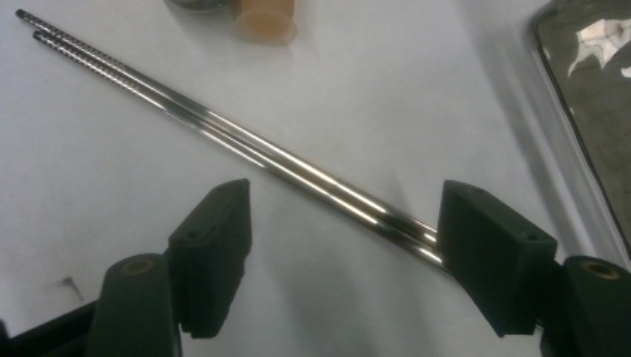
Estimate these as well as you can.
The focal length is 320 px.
- farther item, the spot at pixel (240, 262) vs the spot at pixel (180, 95): The spot at pixel (180, 95)
- depth reading for the white worktop at (95, 149): 0.112 meters
- camera-nearest of the spot at pixel (523, 55) and the translucent orange spoon at (265, 23): The translucent orange spoon at (265, 23)
- the spot at pixel (314, 283) distance from viewpoint: 0.116 meters
- the spot at pixel (256, 127) ↔ the translucent orange spoon at (265, 23) distance: 0.036 meters
- camera range to the spot at pixel (399, 237): 0.120 meters
